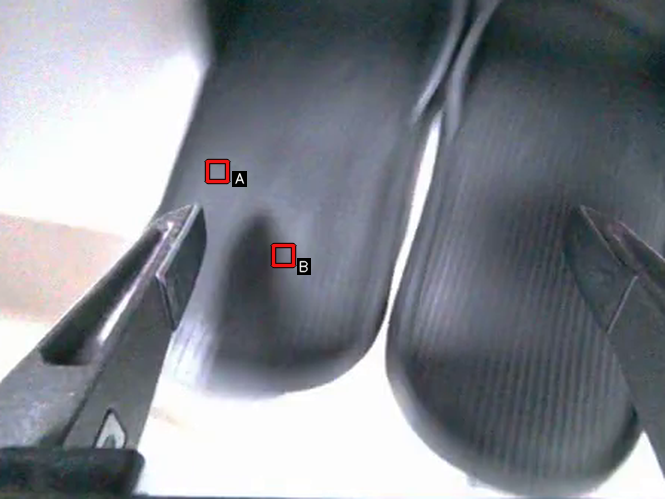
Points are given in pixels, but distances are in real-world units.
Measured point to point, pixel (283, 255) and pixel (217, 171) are 4 cm apart.
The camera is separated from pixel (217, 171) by 18 cm.
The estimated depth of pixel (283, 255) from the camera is 17 cm.
